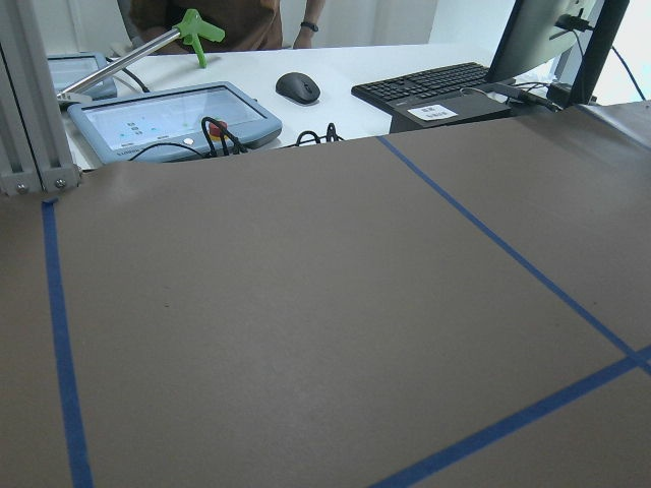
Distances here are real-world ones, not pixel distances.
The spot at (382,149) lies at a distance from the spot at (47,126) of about 32.4 centimeters.
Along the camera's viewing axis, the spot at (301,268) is 38.8 centimeters out.
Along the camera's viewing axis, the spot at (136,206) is 42.3 centimeters out.
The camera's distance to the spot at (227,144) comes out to 63.6 centimeters.
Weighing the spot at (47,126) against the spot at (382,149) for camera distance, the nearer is the spot at (47,126).
